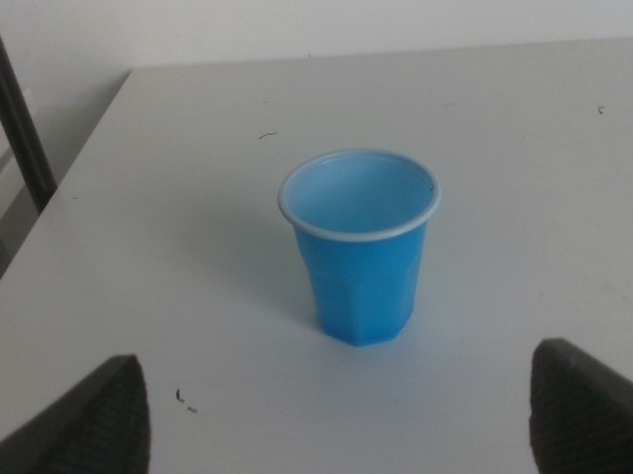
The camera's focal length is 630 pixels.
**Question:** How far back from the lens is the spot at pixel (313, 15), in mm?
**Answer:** about 595 mm

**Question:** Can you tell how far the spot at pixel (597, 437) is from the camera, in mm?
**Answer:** about 92 mm

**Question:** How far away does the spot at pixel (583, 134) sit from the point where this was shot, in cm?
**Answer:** about 45.8 cm

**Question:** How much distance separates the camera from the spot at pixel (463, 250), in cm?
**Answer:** about 36.0 cm

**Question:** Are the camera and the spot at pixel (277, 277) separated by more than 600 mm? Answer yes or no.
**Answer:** no

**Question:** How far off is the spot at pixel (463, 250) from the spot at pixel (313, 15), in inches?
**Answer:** about 13.0 in

